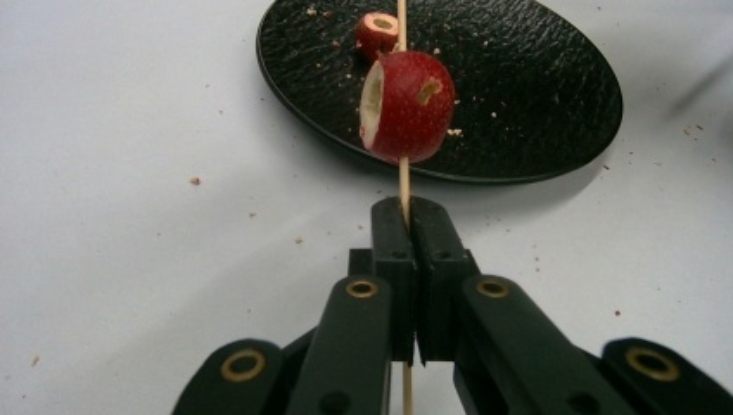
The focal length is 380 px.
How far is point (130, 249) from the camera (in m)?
0.146
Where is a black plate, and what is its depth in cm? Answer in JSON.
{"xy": [540, 106], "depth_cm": 21.1}
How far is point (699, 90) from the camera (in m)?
0.263
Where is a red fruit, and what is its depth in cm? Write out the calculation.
Position in the image: (408, 94)
Endpoints: (407, 52), (407, 156)
Apparent size = 156 - 52 = 104 px
Actual size ≈ 2.4 cm
Distance from the camera = focal length * actual size / apparent size = 380 * 2.4 / 104 = 8.8 cm
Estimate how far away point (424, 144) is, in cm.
8.9
